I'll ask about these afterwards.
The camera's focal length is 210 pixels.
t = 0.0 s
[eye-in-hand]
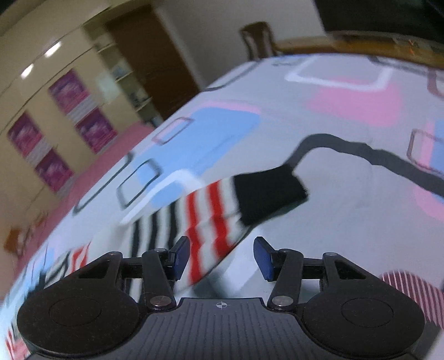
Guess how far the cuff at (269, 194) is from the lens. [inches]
approximately 8.0 inches
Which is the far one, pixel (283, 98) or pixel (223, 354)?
pixel (283, 98)
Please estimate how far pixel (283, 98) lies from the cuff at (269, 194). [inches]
approximately 8.5 inches
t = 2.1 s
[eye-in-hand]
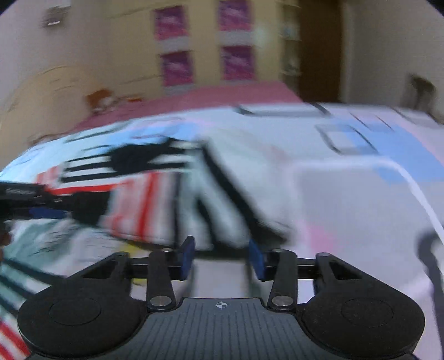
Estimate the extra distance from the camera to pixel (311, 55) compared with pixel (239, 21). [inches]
approximately 20.0 inches
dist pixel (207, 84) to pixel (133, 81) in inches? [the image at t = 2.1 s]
approximately 38.5 inches
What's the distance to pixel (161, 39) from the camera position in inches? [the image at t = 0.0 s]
approximately 93.1 inches
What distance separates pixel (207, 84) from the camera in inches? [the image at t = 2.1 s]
approximately 91.8 inches
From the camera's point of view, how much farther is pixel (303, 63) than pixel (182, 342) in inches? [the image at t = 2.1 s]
approximately 92.5 inches
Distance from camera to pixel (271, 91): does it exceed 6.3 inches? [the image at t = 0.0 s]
yes
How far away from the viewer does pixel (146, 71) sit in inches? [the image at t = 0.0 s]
approximately 96.7 inches
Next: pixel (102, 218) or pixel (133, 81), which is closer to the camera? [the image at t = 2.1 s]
pixel (102, 218)
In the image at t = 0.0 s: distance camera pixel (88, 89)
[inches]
approximately 71.3 inches
